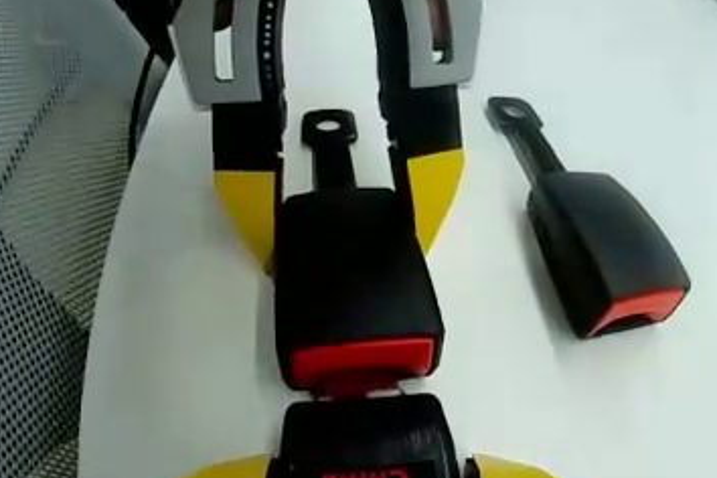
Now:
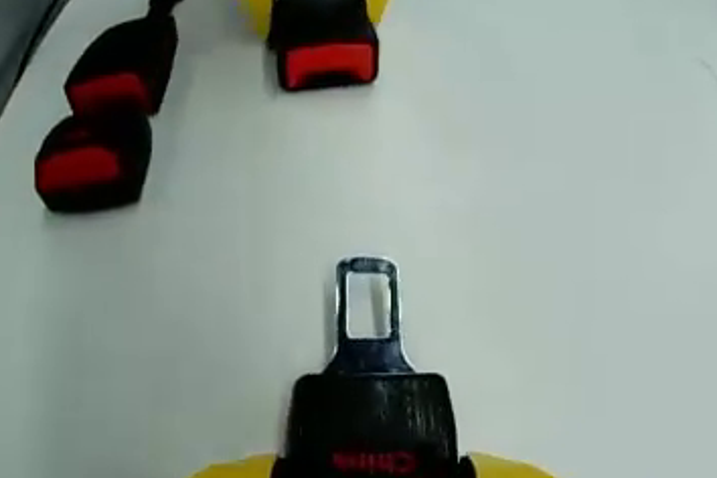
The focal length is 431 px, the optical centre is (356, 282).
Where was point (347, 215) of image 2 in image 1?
out of view
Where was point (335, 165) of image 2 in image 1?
[656, 427]
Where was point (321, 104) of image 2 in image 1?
[618, 338]
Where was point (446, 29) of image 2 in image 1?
[670, 202]
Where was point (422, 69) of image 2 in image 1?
hidden
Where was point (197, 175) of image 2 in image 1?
hidden
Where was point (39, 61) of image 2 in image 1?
[137, 202]
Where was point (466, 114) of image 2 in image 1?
out of view
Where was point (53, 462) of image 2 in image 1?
out of view
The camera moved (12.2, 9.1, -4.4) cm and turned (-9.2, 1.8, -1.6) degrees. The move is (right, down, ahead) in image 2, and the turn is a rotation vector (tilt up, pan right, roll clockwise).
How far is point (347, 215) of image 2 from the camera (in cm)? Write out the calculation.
Same point in image 1: out of view, so can't triangulate
Depth by eye ~ 17.6 cm
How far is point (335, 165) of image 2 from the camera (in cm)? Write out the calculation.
Same point in image 1: (656, 427)
Lens distortion: too large to triangulate
Depth by eye ~ 18.8 cm
